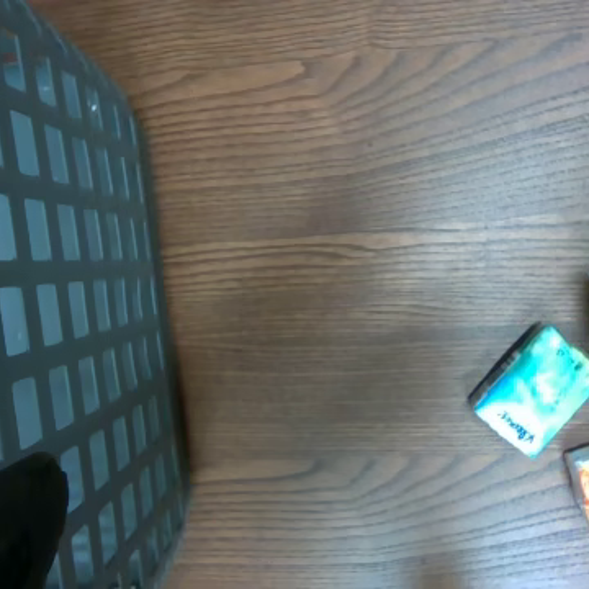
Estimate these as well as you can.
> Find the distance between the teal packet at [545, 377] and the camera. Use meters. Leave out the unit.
0.338
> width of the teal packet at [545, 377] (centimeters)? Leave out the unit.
7.1
